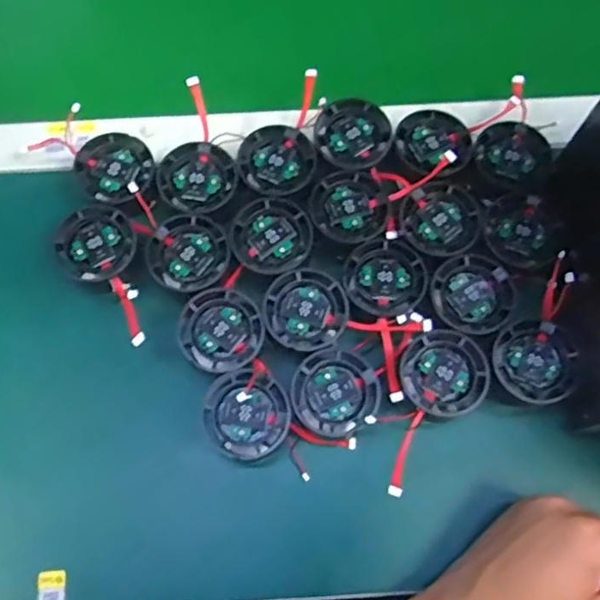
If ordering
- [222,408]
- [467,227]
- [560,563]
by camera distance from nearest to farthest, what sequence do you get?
[560,563] → [222,408] → [467,227]

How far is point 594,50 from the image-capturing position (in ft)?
3.52

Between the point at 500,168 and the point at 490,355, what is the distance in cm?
13.3

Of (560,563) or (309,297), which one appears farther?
(309,297)

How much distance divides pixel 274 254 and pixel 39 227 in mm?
173

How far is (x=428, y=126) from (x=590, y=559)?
287 millimetres

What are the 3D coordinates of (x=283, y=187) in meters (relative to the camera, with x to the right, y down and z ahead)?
(-0.011, -0.076, 0.437)

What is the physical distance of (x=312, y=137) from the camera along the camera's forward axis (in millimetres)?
446

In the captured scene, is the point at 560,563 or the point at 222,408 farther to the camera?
the point at 222,408

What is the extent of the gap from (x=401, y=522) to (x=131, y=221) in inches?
10.22

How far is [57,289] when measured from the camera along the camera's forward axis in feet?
1.47

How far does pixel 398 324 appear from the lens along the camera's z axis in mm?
406

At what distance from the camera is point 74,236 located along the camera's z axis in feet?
1.38

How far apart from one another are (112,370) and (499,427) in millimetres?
260

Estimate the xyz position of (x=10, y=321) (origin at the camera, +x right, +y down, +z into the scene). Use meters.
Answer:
(-0.199, 0.015, 0.447)

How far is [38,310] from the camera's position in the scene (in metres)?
0.45

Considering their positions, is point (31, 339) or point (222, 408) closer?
point (222, 408)

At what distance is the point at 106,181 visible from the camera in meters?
0.43

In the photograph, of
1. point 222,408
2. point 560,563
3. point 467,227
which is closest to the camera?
point 560,563

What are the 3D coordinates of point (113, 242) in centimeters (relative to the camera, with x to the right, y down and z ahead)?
(-12.1, -3.7, 42.2)

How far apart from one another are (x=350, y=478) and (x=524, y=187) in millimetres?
225

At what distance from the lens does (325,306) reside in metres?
0.41

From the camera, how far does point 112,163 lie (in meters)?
0.44
